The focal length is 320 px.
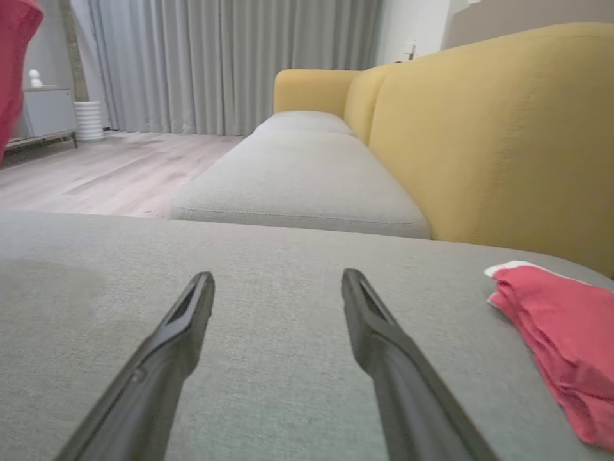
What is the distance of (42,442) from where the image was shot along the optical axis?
0.504ft

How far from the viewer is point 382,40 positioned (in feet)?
10.312

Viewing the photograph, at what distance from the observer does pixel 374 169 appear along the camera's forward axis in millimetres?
915

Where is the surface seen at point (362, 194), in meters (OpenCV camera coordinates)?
(0.118, -0.075, 0.702)

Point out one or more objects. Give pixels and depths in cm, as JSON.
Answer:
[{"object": "yellow backrest", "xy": [503, 127], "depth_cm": 54.3}]

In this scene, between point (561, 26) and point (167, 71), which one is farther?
point (167, 71)

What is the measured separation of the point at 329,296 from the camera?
0.297m

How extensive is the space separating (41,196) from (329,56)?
3.006 metres

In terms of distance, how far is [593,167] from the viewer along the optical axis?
52.5cm

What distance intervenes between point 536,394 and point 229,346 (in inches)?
8.75

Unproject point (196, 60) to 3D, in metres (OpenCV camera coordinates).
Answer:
(-1.206, -1.853, 3.459)

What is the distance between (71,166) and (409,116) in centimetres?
230.4

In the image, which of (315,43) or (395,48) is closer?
(395,48)

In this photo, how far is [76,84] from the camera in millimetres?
2904

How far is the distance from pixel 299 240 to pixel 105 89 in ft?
13.930

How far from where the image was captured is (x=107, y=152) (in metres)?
2.591

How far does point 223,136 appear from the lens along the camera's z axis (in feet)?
12.101

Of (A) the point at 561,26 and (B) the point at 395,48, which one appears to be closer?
(A) the point at 561,26
